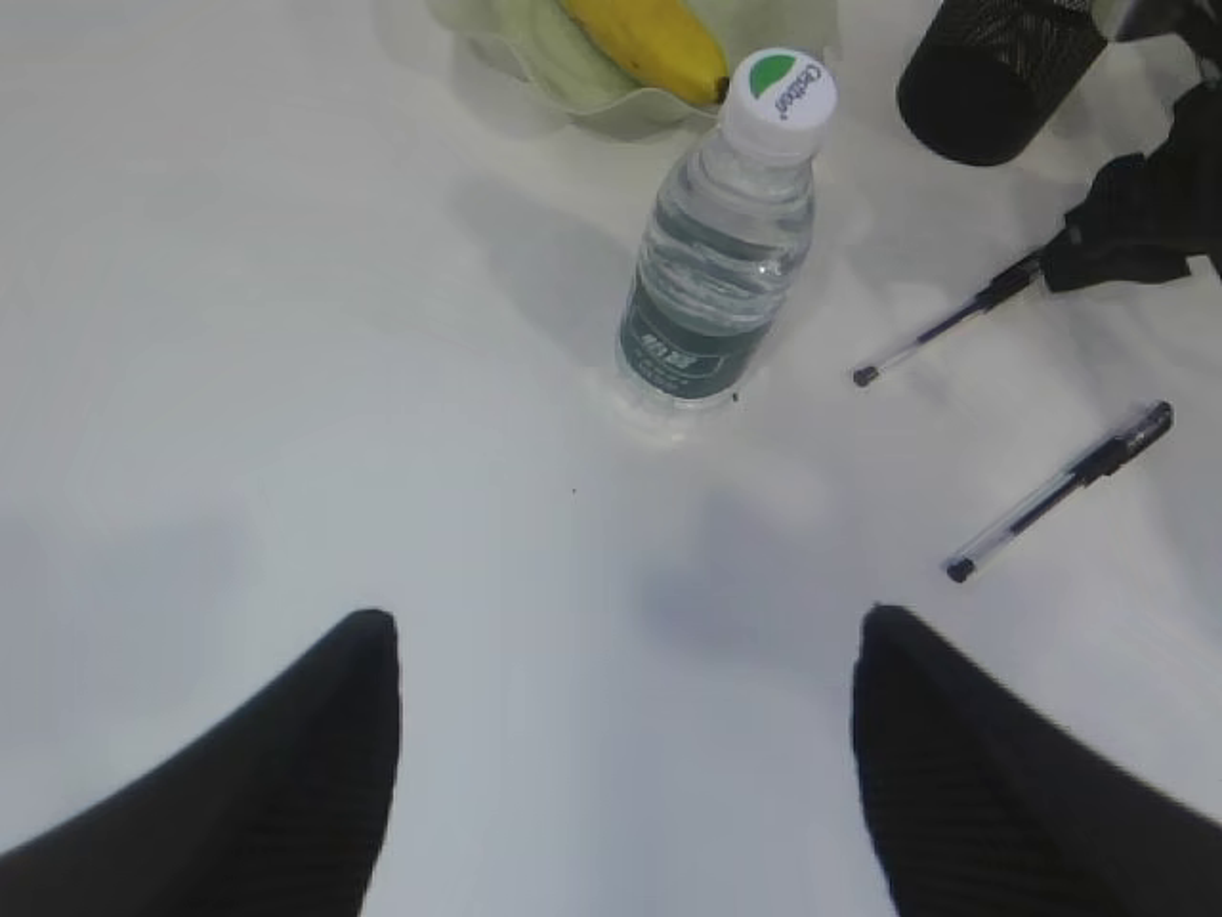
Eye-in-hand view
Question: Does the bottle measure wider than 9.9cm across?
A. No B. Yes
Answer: A

